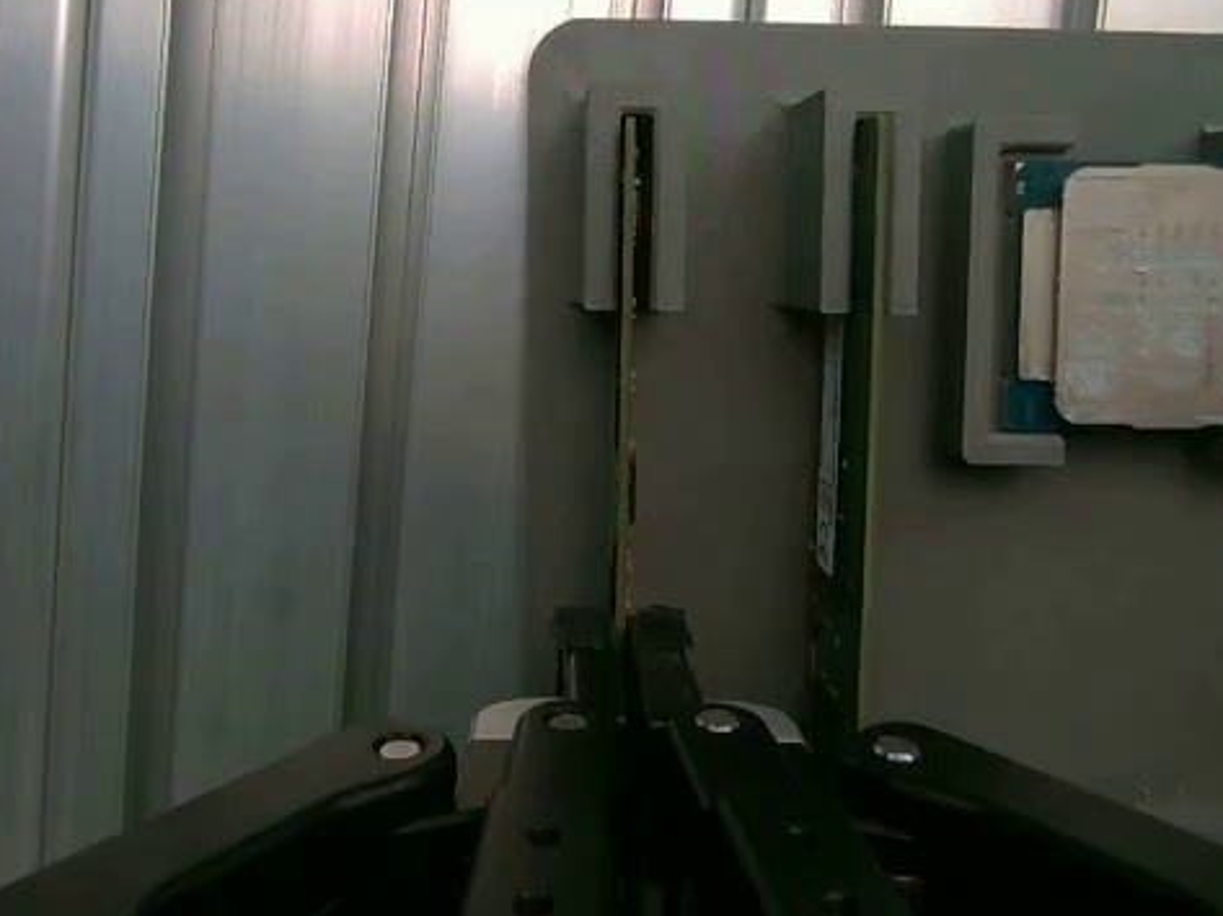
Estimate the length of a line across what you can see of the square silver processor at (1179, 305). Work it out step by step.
Physical size: about 4.3 cm
Endpoints: (1179, 166), (1179, 428)
Size in pixels = 428 - 166 = 262 px
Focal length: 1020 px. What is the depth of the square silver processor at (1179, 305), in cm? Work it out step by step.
Depth = focal length * physical size / size in pixels = 1020 * 4.3 / 262 = 16.7 cm
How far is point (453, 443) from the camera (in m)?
0.186
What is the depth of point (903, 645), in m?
0.182
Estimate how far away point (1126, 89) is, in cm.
17.9
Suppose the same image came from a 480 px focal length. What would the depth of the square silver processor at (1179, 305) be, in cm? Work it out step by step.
Depth = focal length * physical size / size in pixels = 480 * 4.3 / 262 = 7.9 cm
